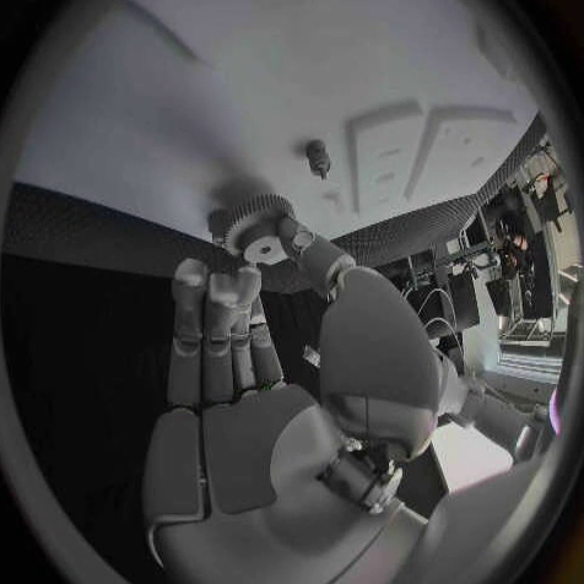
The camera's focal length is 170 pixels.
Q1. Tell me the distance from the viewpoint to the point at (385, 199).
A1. 16 cm

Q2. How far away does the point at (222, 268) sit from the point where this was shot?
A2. 26 cm

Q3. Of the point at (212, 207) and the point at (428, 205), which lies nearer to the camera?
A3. The point at (212, 207)

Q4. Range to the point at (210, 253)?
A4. 20 cm

